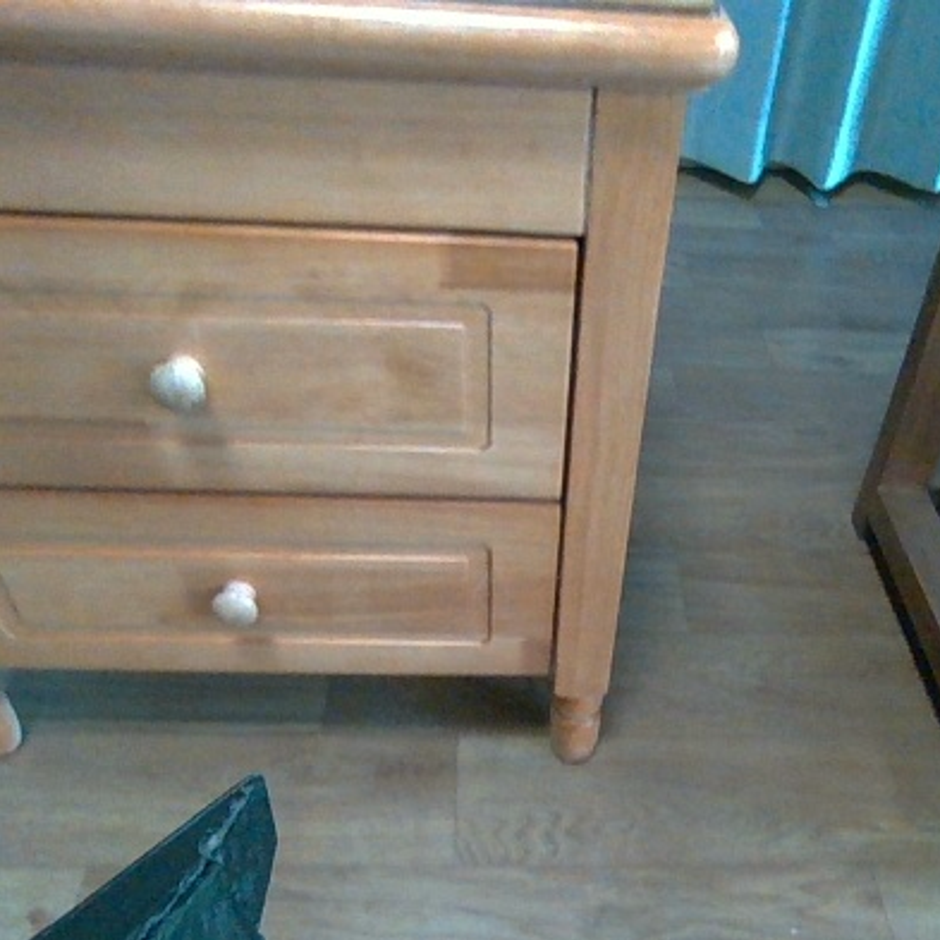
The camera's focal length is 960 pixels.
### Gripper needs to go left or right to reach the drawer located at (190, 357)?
left

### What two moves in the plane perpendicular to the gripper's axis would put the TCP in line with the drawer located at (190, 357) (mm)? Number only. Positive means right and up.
[-190, -61]

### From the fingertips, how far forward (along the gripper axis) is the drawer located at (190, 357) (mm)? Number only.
364

